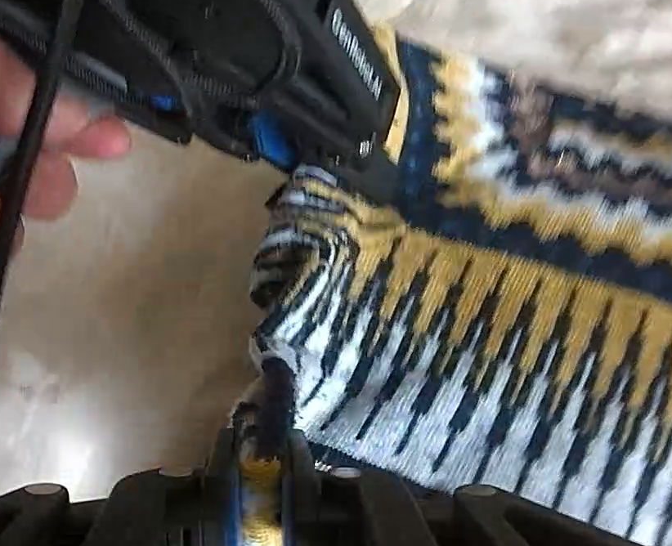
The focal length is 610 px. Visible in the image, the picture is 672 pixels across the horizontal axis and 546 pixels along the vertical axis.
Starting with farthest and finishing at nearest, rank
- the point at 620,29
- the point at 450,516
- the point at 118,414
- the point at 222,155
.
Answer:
the point at 620,29, the point at 222,155, the point at 118,414, the point at 450,516

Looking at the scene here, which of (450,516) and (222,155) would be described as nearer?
(450,516)

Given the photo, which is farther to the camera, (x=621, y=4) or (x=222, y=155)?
(x=621, y=4)

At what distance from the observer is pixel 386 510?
0.08 meters

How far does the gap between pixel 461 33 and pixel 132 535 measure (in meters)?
0.38

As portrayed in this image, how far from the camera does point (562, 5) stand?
0.41 m

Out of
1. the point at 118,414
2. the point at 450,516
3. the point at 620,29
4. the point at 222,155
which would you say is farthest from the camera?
the point at 620,29

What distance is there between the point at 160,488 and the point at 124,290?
0.18 metres

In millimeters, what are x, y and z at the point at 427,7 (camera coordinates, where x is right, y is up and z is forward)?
(68, 187, 400)

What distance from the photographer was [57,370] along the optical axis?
0.772 feet

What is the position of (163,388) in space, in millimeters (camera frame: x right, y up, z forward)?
(-68, -45, 230)

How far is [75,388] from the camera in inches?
9.09

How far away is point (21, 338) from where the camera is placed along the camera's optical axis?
0.24 metres

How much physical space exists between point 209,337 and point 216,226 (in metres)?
0.06

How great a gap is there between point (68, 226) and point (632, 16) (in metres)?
0.42

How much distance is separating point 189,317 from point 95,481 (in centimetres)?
7.8

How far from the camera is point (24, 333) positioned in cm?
24.6

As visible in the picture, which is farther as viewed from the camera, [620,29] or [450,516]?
[620,29]

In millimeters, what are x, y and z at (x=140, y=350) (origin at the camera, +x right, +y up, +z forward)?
(-80, -31, 240)

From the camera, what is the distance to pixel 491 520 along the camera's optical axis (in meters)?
0.08

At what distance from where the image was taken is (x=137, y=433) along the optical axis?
0.22 metres

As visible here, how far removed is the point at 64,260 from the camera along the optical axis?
0.27 meters
